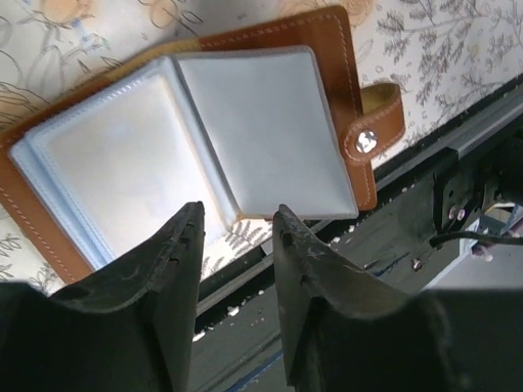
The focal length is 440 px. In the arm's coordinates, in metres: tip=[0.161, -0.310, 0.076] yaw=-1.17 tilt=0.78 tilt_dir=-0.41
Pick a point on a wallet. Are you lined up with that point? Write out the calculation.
Wallet: pixel (209, 130)
Going straight down, the gripper lands at: (164, 163)
Offset right in the image ≈ 0.020 m
Offset up in the image ≈ 0.012 m
Image right, in the arm's axes = (cos(yaw), sin(yaw)) = (cos(-1.17), sin(-1.17)) = (0.390, -0.921)
Image up, in the arm's axes = (-sin(yaw), cos(yaw)) = (0.921, 0.390)
Move = offset right * image right + offset up * image up = 0.020 * (0.390, -0.921) + 0.012 * (0.921, 0.390) = (0.019, -0.014) m
Goal = tip + move = (0.161, -0.310) + (0.019, -0.014) = (0.180, -0.324) m
Distance to move = sqrt(0.019^2 + (-0.014)^2) = 0.024 m
Lined up (within 0.02 m)? 0.024 >= 0.02, so no
